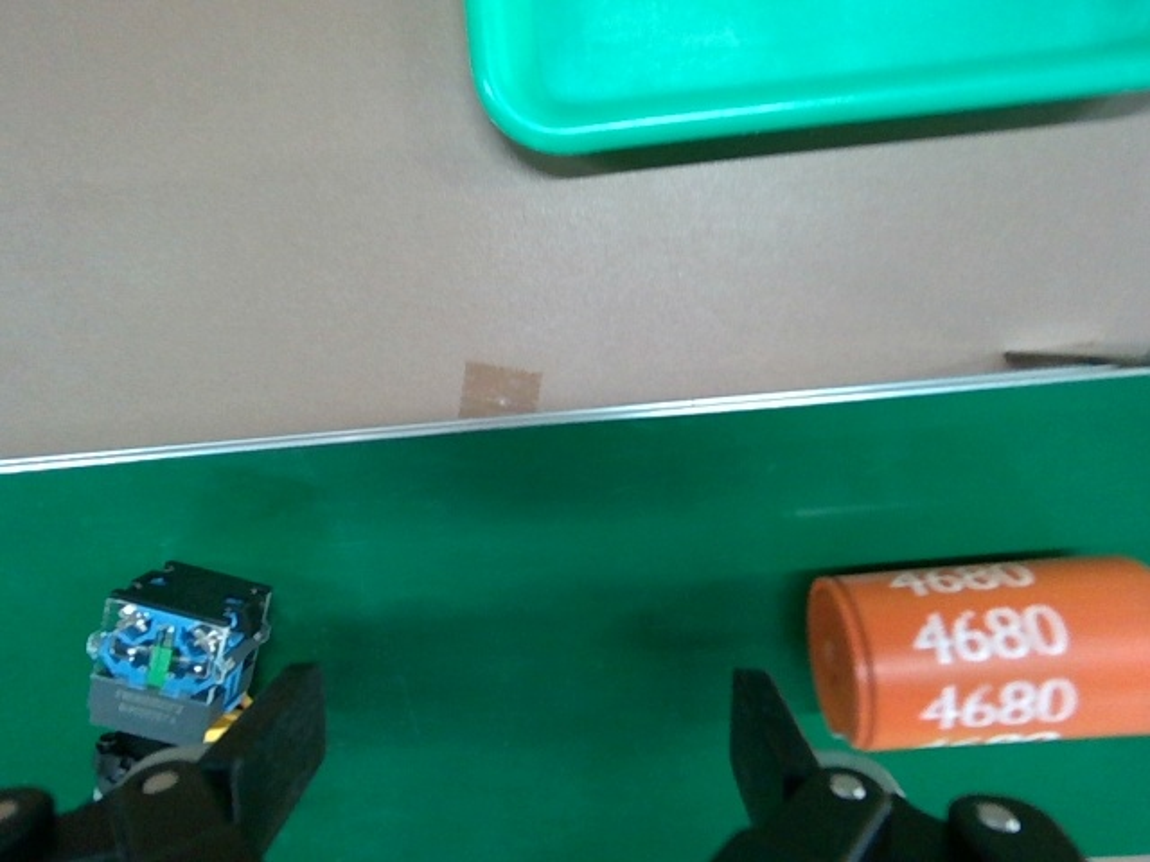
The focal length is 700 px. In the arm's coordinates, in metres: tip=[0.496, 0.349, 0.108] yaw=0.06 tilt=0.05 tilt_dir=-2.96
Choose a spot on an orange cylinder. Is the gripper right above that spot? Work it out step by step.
Orange cylinder: pixel (996, 650)
Going straight down, the gripper lands at: (548, 619)
Gap right in the picture ≈ 0.113 m
Gap up in the picture ≈ 0.004 m
Picture right, in the arm's axes = (cos(yaw), sin(yaw)) = (cos(0.06), sin(0.06)) = (0.998, 0.060)
Picture up, in the arm's axes = (-sin(yaw), cos(yaw)) = (-0.060, 0.998)
Move = gap right × picture right + gap up × picture up = 0.113 × (0.998, 0.060) + 0.004 × (-0.060, 0.998) = (0.113, 0.011) m
New position = tip + move = (0.496, 0.349) + (0.113, 0.011) = (0.609, 0.360) m
Length of the move = √(0.113² + 0.011²) = 0.114 m
Lined up (within 0.02 m)? 0.114 ≥ 0.02, so no
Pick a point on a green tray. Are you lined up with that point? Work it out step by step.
Green tray: pixel (577, 76)
Going straight down, the gripper lands at: (548, 619)
Gap right in the picture ≈ 0.009 m
Gap up in the picture ≈ 0.176 m
Picture right, in the arm's axes = (cos(yaw), sin(yaw)) = (cos(0.06), sin(0.06)) = (0.998, 0.060)
Picture up, in the arm's axes = (-sin(yaw), cos(yaw)) = (-0.060, 0.998)
Move = gap right × picture right + gap up × picture up = 0.009 × (0.998, 0.060) + 0.176 × (-0.060, 0.998) = (-0.002, 0.176) m
New position = tip + move = (0.496, 0.349) + (-0.002, 0.176) = (0.494, 0.525) m
Length of the move = √((-0.002)² + 0.176²) = 0.176 m
Lined up (within 0.02 m)? 0.176 ≥ 0.02, so no
